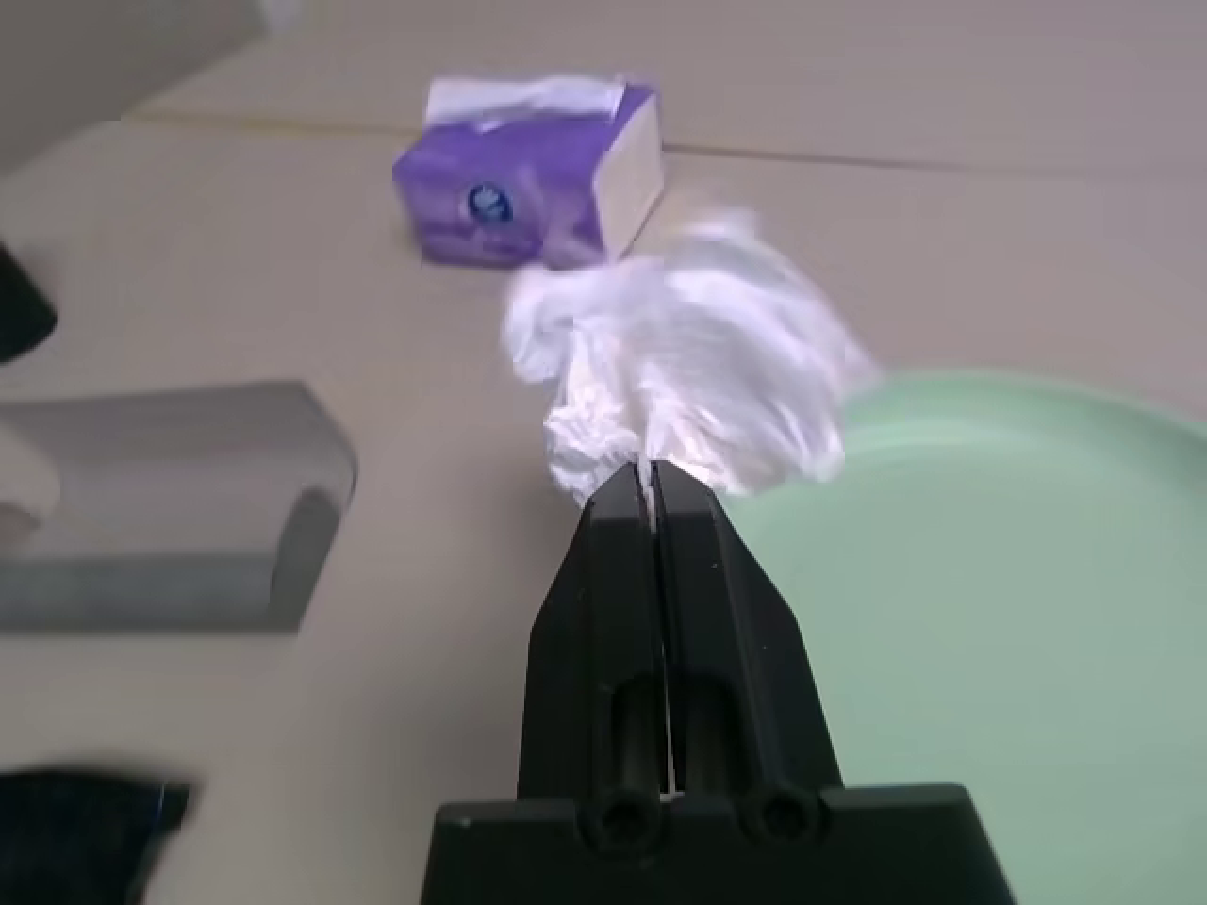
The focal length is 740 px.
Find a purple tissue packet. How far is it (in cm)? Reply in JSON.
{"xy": [551, 189], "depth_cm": 36.0}
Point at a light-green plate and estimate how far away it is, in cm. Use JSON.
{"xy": [994, 579], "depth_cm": 22.9}
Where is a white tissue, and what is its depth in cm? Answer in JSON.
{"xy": [479, 102], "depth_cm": 39.0}
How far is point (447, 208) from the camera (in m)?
0.40
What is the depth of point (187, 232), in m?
0.53
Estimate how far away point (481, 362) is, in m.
0.36
